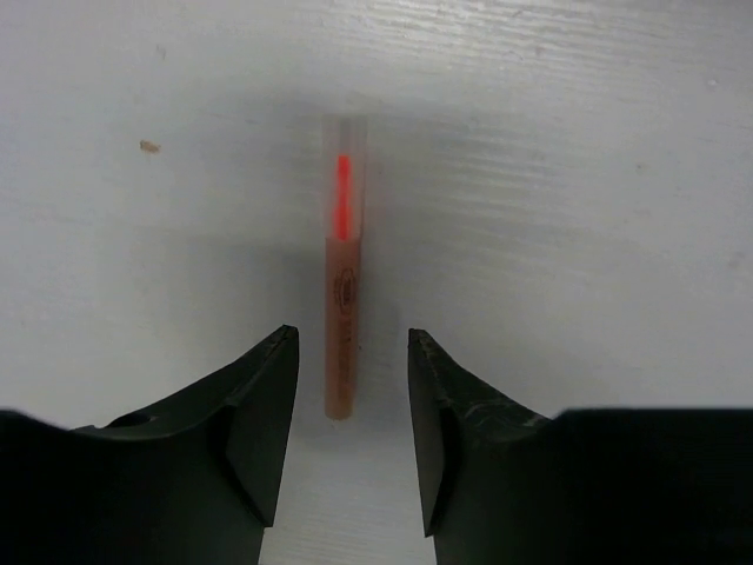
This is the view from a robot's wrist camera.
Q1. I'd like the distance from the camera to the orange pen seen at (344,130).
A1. 14.6 centimetres

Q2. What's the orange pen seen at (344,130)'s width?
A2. 1.2 centimetres

